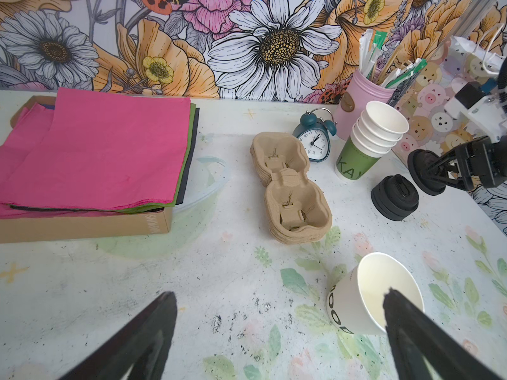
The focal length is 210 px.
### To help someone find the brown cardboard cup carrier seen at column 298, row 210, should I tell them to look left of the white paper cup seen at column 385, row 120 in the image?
Yes.

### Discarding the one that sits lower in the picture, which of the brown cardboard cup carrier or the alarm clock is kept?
The alarm clock.

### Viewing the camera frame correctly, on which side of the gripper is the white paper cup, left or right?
Right.

